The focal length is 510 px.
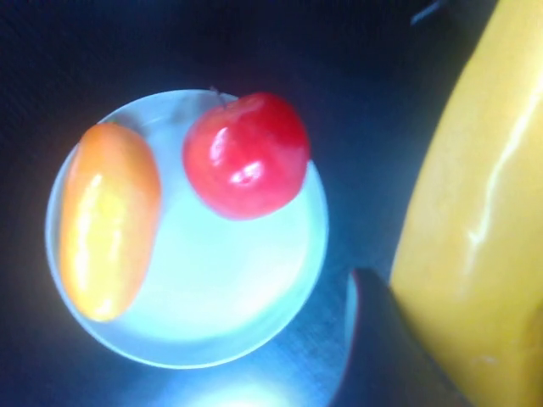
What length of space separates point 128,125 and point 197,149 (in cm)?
6.3

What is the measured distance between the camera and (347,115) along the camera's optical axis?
0.40m

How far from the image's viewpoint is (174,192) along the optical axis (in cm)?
35.9

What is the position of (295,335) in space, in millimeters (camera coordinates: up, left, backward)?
(-90, -19, -382)

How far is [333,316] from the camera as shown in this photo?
0.39 metres

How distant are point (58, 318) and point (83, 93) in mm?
152

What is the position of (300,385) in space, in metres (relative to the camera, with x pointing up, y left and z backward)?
(-0.126, -0.023, -0.380)

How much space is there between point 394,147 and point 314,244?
0.354 ft

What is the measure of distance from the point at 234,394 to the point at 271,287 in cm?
7.9

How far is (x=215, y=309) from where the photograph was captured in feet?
1.19

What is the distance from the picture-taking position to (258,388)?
0.37 m

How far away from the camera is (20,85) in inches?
13.63

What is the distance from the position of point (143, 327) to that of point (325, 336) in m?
0.13

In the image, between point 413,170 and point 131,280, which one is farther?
point 413,170

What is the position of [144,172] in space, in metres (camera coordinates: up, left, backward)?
(0.025, 0.073, -0.302)

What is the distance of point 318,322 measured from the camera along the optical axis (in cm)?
38.7

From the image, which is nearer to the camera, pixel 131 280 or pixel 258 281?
pixel 131 280

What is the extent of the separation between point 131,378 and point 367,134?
0.824 ft

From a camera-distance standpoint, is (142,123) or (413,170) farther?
(413,170)

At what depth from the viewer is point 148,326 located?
347mm

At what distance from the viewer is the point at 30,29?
35.1cm
